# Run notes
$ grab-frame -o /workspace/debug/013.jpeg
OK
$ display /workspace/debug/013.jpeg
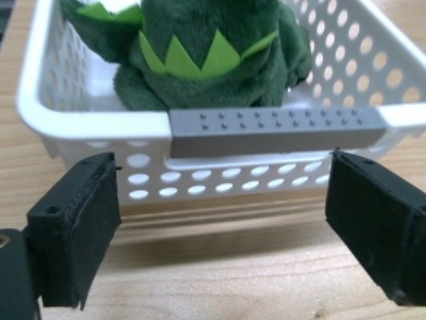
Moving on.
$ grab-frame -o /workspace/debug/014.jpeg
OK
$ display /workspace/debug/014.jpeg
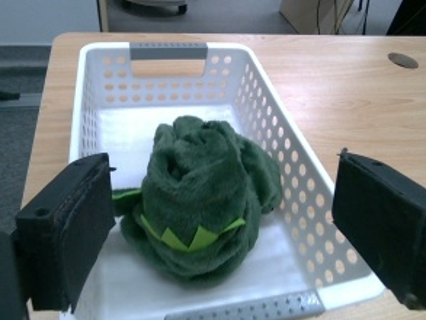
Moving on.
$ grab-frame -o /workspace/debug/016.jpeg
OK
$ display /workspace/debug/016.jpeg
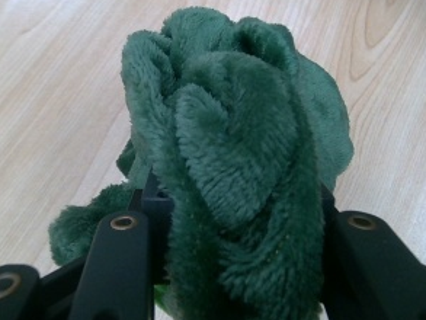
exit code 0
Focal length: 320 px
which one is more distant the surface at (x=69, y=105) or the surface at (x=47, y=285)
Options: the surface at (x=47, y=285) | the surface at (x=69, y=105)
the surface at (x=69, y=105)
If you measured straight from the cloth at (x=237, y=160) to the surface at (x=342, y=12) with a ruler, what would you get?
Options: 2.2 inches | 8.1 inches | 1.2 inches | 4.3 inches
8.1 inches
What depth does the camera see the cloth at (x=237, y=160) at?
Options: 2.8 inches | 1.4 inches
2.8 inches
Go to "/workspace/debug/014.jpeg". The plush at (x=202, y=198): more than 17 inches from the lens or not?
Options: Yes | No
No
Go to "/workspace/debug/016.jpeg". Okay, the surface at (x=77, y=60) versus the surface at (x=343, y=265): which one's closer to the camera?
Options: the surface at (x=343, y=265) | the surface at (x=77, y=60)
the surface at (x=343, y=265)
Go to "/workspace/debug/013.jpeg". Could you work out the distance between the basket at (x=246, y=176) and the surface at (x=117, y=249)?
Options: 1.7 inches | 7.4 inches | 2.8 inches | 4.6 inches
2.8 inches
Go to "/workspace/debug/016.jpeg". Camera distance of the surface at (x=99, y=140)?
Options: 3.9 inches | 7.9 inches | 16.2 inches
7.9 inches
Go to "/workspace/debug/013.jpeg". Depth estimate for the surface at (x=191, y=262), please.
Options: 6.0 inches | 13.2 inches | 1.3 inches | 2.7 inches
6.0 inches
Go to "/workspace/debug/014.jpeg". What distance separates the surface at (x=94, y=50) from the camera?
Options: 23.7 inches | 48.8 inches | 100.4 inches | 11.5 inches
11.5 inches
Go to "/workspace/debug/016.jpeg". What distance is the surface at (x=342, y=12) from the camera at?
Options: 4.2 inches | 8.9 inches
8.9 inches
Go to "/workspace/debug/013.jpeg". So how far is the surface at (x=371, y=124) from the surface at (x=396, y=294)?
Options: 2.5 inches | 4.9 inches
2.5 inches
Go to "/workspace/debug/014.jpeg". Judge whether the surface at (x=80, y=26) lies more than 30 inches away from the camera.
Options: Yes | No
Yes
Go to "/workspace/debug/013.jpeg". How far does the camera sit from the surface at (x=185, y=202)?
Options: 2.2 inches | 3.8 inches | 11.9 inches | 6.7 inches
6.7 inches
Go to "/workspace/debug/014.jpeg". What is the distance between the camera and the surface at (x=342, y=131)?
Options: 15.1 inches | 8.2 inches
15.1 inches
